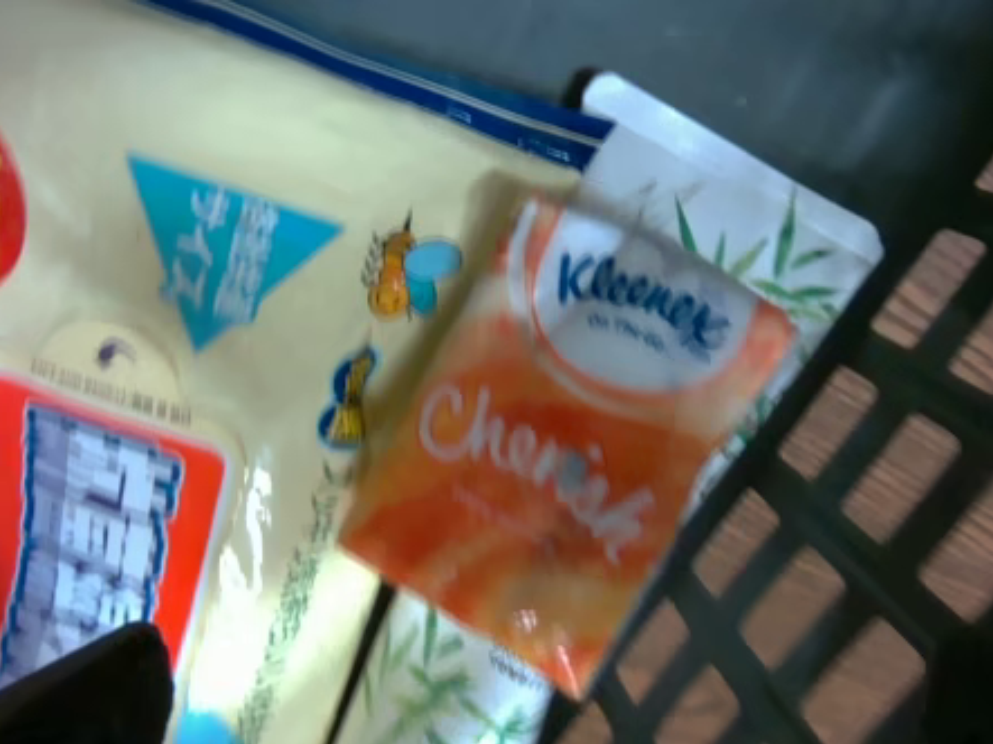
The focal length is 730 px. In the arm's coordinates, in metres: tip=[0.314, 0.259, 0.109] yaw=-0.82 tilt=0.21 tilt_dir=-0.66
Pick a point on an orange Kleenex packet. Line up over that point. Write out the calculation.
Orange Kleenex packet: pixel (577, 449)
Spot straight below the gripper: (490, 527)
Offset right in the image ≈ 0.014 m
Offset up in the image ≈ 0.014 m
Image right, in the arm's axes = (cos(yaw), sin(yaw)) = (cos(-0.82), sin(-0.82)) = (0.682, -0.731)
Image up, in the arm's axes = (-sin(yaw), cos(yaw)) = (0.731, 0.682)
Move = offset right × image right + offset up × image up = 0.014 × (0.682, -0.731) + 0.014 × (0.731, 0.682) = (0.020, -0.001) m
Goal = tip + move = (0.314, 0.259) + (0.020, -0.001) = (0.334, 0.258) m
Distance to move = √(0.020² + (-0.001)²) = 0.02002 m
Lined up before the move (within 0.02 m)? 0.02002 ≥ 0.02, so no
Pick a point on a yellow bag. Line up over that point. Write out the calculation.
Yellow bag: pixel (84, 449)
Spot straight below the gripper: (490, 527)
Offset right in the image ≈ -0.068 m
Offset up in the image ≈ 0.010 m
Image right, in the arm's axes = (cos(yaw), sin(yaw)) = (cos(-0.82), sin(-0.82)) = (0.682, -0.731)
Image up, in the arm's axes = (-sin(yaw), cos(yaw)) = (0.731, 0.682)
Move = offset right × image right + offset up × image up = -0.068 × (0.682, -0.731) + 0.010 × (0.731, 0.682) = (-0.039, 0.057) m
Goal = tip + move = (0.314, 0.259) + (-0.039, 0.057) = (0.275, 0.316) m
Distance to move = √((-0.039)² + 0.057²) = 0.069 m
Lined up before the move (within 0.02 m)? 0.069 ≥ 0.02, so no
